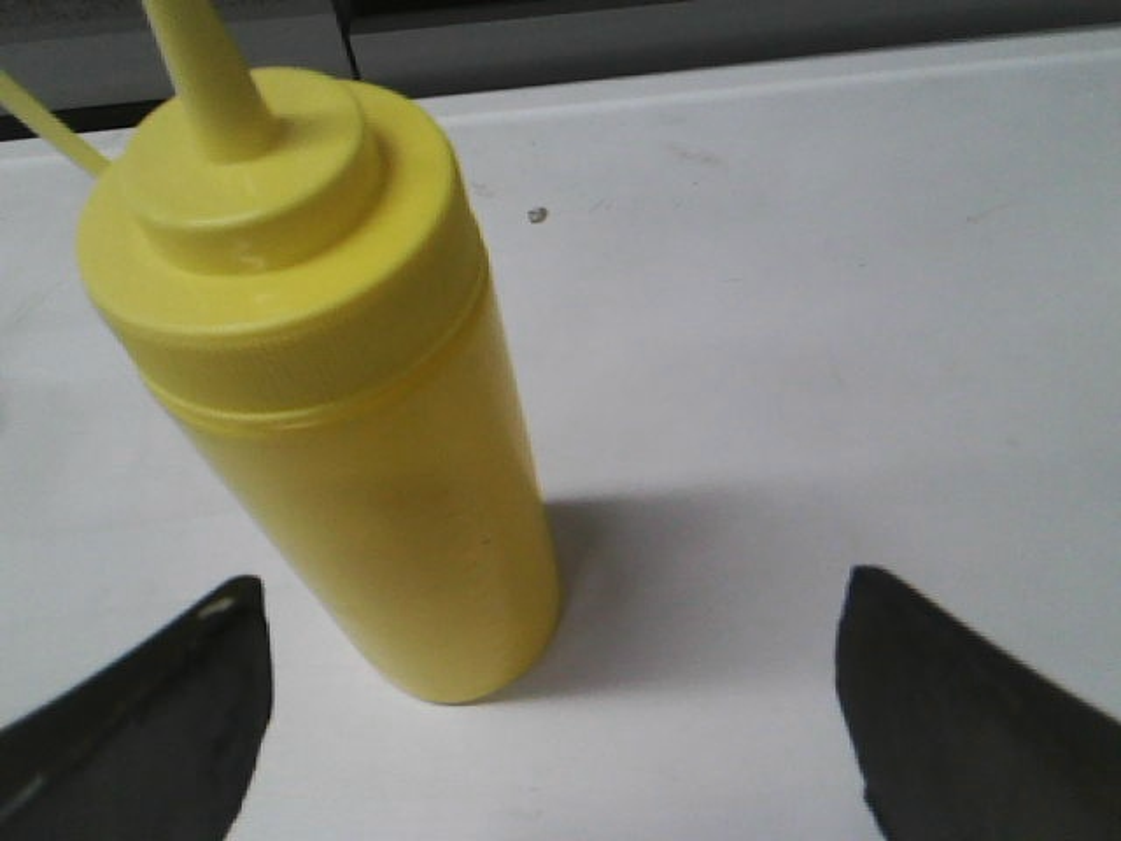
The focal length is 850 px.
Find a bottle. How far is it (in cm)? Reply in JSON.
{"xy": [282, 254], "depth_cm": 12.5}
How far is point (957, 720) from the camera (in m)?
0.082
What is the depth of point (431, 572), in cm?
18.6
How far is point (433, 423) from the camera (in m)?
0.154
